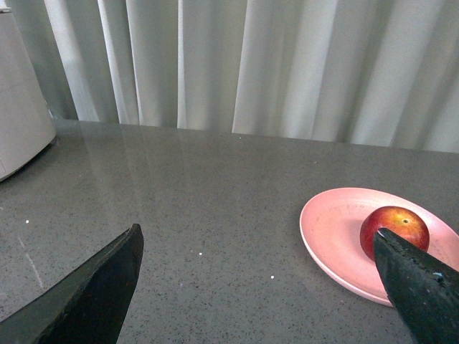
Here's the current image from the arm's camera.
Operator: For the fingertips, which is closer: the apple seen at (400, 220) or the plate seen at (332, 218)?
Robot: the apple
